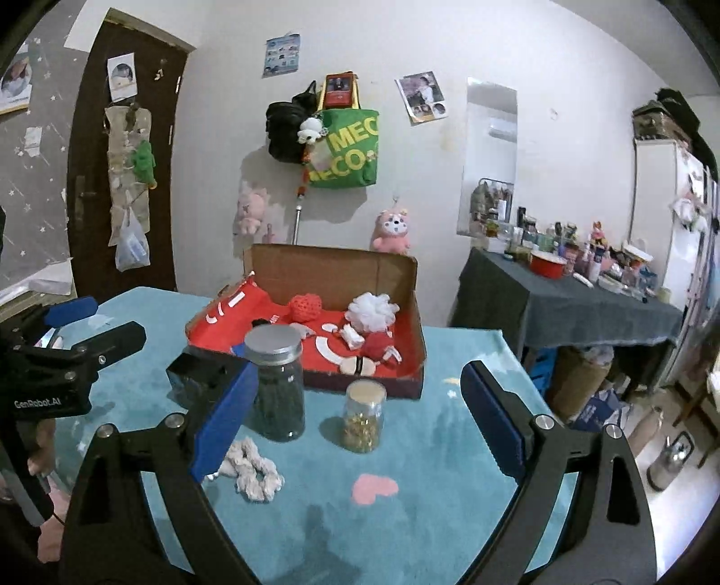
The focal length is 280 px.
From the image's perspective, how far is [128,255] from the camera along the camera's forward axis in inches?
40.71

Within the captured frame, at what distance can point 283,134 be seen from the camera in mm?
1085

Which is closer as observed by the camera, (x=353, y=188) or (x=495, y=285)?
(x=495, y=285)

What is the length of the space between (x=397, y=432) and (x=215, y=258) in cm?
158.2

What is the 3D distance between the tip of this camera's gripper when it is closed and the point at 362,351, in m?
0.333

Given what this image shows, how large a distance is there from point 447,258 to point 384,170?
0.554 metres

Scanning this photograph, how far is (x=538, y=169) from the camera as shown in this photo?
1.162 metres

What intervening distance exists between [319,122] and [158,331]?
103.0 cm

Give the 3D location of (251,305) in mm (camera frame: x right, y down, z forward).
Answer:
(-215, 37, 535)

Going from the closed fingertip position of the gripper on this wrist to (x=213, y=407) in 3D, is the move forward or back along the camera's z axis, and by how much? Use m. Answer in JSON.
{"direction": "back", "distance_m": 0.056}

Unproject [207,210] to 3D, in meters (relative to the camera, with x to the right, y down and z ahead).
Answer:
(-0.895, -0.458, 1.444)

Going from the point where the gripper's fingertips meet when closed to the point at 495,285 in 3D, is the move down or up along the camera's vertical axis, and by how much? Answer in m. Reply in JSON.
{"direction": "up", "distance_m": 0.042}

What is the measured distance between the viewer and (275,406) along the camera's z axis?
248 millimetres

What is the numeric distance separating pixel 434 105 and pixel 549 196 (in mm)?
784

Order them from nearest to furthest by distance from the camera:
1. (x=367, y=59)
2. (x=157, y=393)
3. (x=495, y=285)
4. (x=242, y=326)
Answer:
(x=157, y=393) → (x=242, y=326) → (x=495, y=285) → (x=367, y=59)

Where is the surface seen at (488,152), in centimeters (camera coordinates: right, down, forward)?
(66.8, -68.3, 118.1)

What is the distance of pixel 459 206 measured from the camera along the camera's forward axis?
129.4cm

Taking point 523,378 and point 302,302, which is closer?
point 523,378

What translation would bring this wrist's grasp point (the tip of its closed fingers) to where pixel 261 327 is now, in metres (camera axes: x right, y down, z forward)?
(-0.098, 0.005, 0.137)

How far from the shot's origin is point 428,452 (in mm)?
265

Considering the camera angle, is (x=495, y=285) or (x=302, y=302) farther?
(x=495, y=285)

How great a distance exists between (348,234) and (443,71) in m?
1.028

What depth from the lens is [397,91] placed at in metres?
1.131

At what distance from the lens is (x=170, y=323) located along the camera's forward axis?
0.474 meters

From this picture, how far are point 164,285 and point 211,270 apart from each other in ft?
1.214

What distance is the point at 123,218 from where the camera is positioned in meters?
1.006

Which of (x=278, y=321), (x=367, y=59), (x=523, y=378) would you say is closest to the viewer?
(x=523, y=378)
